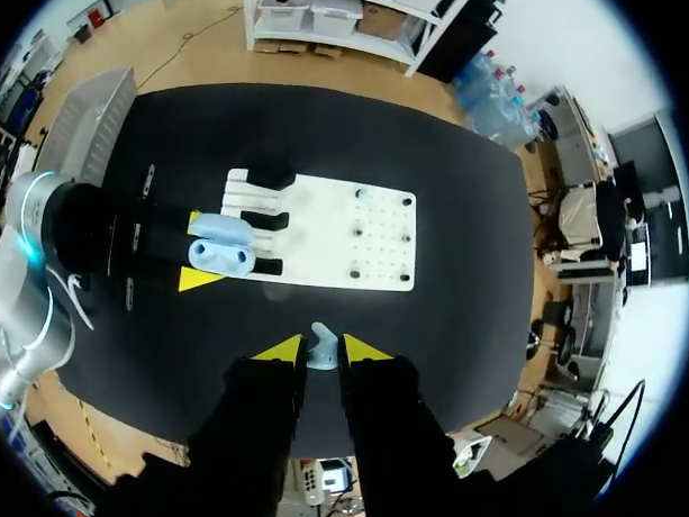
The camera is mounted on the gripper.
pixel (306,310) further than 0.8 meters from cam No.
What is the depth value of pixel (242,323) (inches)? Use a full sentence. Measured from the camera, pixel (242,323) is 12.0 inches away.
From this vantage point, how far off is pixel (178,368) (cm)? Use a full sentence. From where the picture was taken, pixel (178,368) is about 27.2 centimeters away.
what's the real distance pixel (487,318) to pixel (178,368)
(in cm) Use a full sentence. Taking depth into account, pixel (487,318) and pixel (178,368) are 56.4 centimeters apart.
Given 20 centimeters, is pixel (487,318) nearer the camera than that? No.
